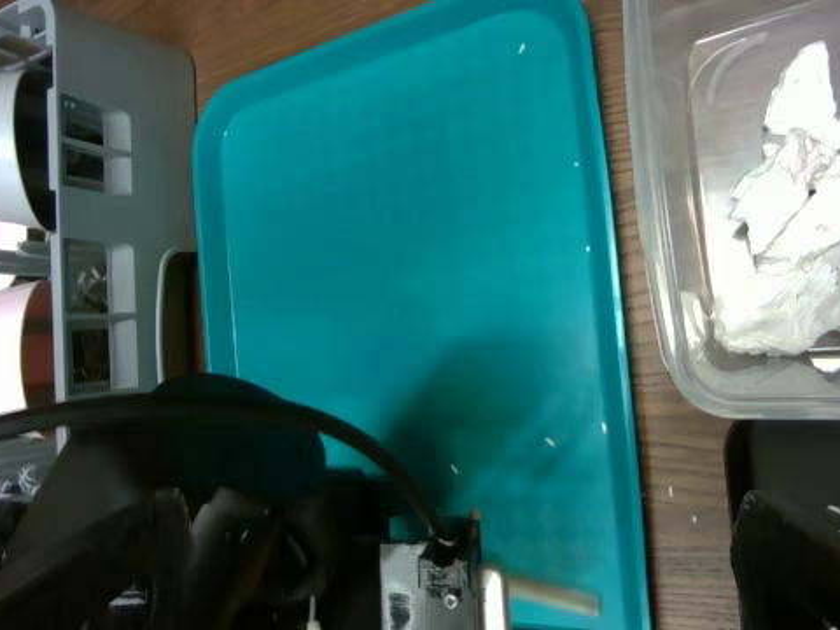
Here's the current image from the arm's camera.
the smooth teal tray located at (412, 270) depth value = 36 cm
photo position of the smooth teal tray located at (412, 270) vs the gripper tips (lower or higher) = higher
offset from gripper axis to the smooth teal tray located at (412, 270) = 3 cm to the left, 5 cm down
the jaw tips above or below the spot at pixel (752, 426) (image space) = below
